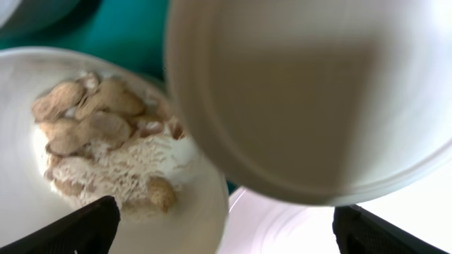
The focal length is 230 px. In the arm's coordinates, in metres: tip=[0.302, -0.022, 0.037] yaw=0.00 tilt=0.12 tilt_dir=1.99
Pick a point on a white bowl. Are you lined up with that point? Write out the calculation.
White bowl: at (186, 232)
Where the gripper would land: (228, 162)
Offset right in the image ≈ -0.024 m
Offset up in the image ≈ -0.041 m
Image right, in the arm's axes = (cos(yaw), sin(yaw)) = (cos(0.00), sin(0.00)) = (1.000, 0.000)
Image up, in the arm's axes = (-sin(yaw), cos(yaw)) = (0.000, 1.000)
Move = offset right · image right + offset up · image up = -0.024 · (1.000, 0.000) + (-0.041) · (0.000, 1.000) = (-0.024, -0.041) m
Target = tip + move = (0.302, -0.022) + (-0.024, -0.041) = (0.278, -0.063) m
Distance to move = √((-0.024)² + (-0.041)²) = 0.048 m
Lined up (within 0.02 m)? 0.048 ≥ 0.02, so no
